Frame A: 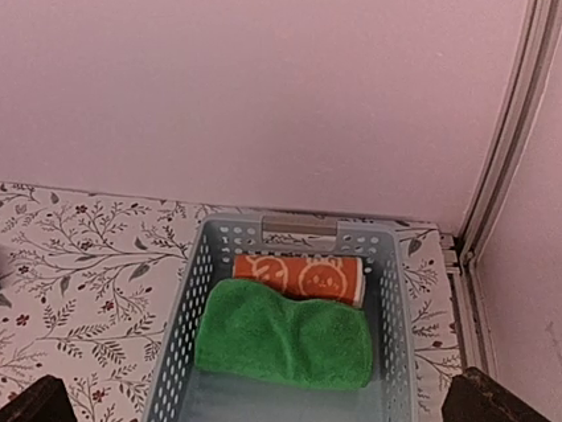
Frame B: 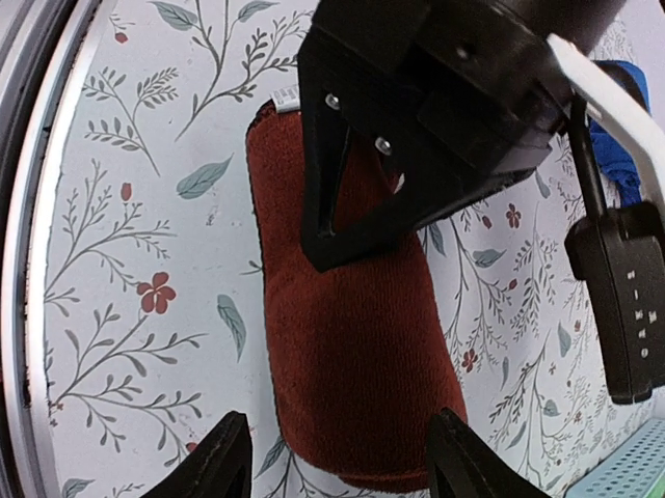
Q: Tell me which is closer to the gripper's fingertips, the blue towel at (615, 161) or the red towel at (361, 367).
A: red towel
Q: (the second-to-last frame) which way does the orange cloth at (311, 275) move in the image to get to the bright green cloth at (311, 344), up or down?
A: down
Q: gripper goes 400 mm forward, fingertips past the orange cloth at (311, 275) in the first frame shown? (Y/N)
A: Y.
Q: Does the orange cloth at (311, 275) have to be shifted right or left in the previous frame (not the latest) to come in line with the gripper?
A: left
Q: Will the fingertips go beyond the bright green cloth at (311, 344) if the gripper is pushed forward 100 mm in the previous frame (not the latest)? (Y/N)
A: N.
